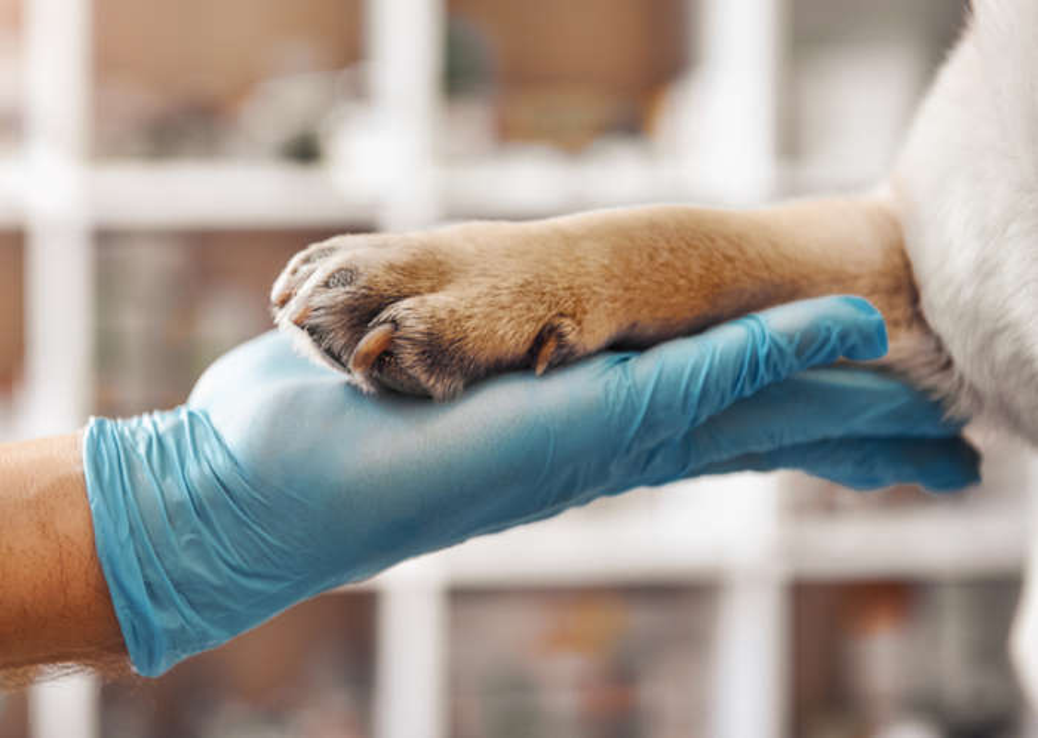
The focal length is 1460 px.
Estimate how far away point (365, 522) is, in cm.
39.5
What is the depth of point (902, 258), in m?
0.446
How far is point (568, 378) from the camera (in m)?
0.404
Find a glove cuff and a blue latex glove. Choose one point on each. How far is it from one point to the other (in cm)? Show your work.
Glove cuff: at (154, 532), depth ≈ 39.5 cm
Blue latex glove: at (470, 461), depth ≈ 39.9 cm
Difference across the image ≈ 8.7 cm
Depth difference = 39.9 - 39.5 = 0.4 cm
Straight-line distance = √(difference across the image² + depth difference²) = √(8.7² + 0.4²) = 8.7 cm
